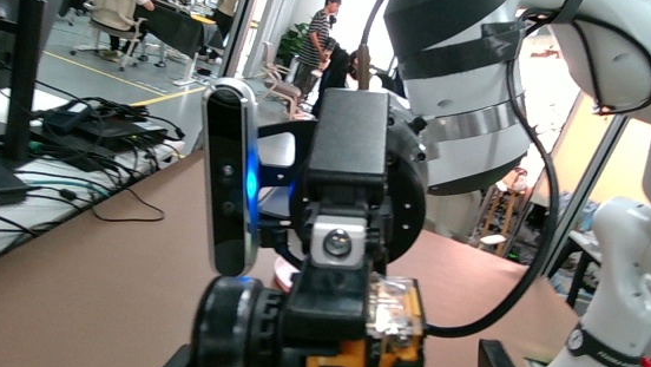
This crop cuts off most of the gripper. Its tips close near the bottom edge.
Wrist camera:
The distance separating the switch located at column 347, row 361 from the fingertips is 4 centimeters.
